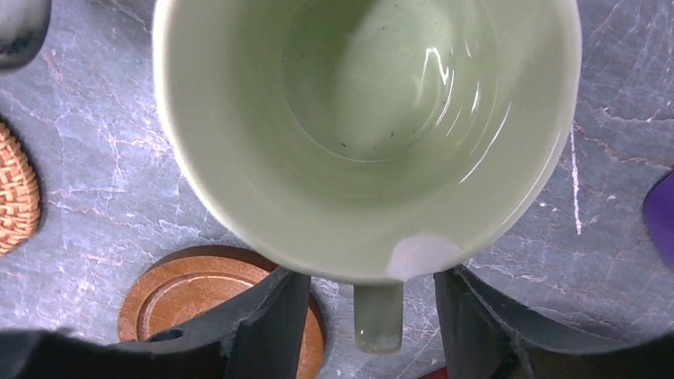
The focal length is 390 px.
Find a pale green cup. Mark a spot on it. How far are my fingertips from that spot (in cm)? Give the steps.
Where the fingertips would meet: pixel (371, 262), depth ≈ 15.0 cm
Pale green cup: pixel (365, 116), depth ≈ 15.4 cm
Ahead = object depth - fingertip depth = 15.4 - 15.0 = 0.4 cm
Right of the fingertips ≈ -0.2 cm
Down from the fingertips ≈ -5.7 cm
Straight-line distance = √(ahead² + right² + down²) = √(0.4² + (-0.2)² + (-5.7)²) = 5.7 cm
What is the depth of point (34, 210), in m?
0.18
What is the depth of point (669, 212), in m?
0.18
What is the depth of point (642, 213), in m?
0.20
